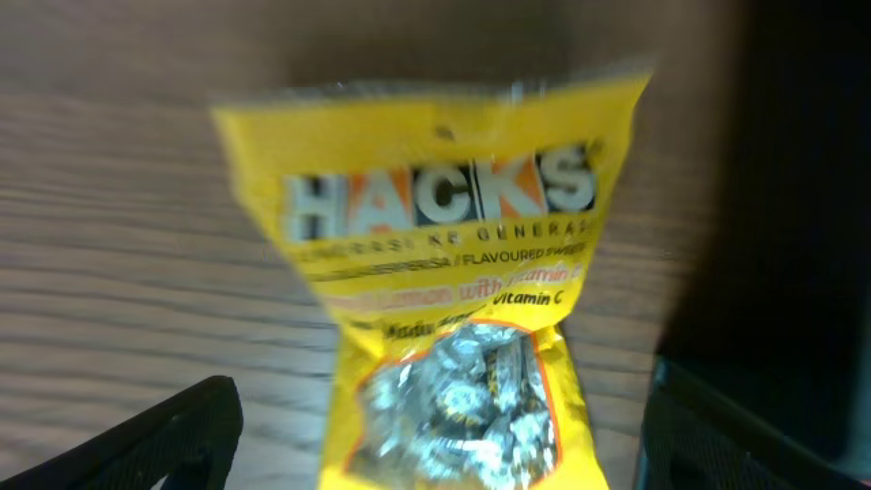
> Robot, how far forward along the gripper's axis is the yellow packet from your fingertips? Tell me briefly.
4.6 cm.
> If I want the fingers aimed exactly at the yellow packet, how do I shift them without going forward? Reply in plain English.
0.3 cm to the left and 3.1 cm up in the gripper's own frame.
